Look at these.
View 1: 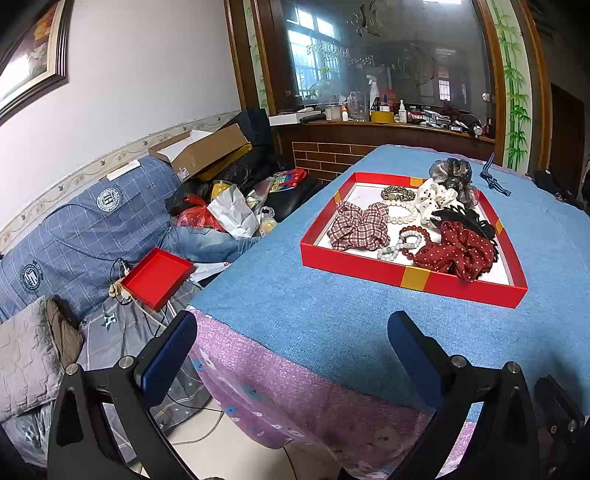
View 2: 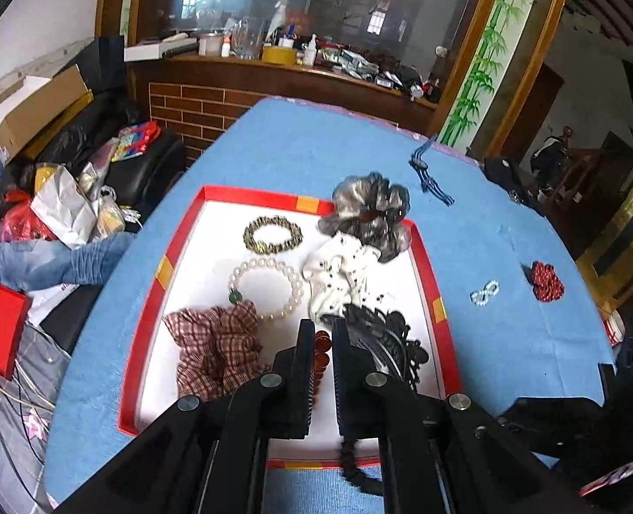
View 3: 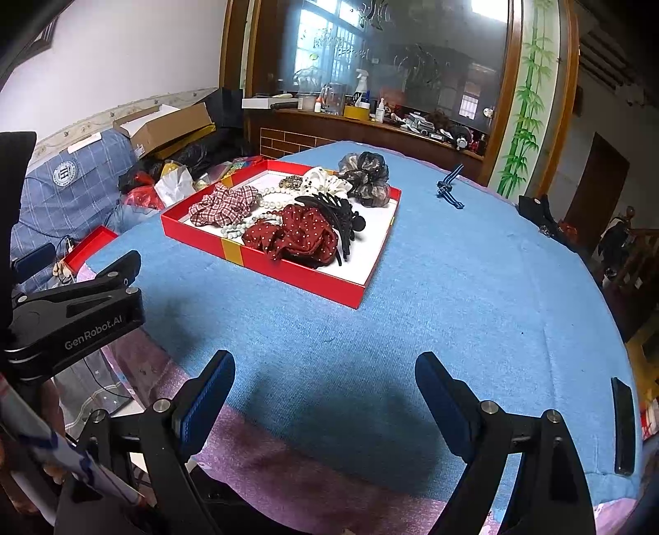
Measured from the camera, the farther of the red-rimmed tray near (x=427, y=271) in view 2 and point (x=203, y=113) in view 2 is point (x=203, y=113) in view 2.
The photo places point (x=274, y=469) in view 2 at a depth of 14.7 centimetres.
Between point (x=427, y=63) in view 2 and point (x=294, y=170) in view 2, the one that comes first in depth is point (x=294, y=170) in view 2.
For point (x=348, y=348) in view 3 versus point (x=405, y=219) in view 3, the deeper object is point (x=405, y=219) in view 3.
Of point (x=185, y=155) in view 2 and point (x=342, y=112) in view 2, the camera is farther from point (x=185, y=155) in view 2.
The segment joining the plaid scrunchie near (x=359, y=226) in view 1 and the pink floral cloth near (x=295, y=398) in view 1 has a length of 19.2 centimetres.
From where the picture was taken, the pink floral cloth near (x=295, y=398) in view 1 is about 13.8 centimetres away.
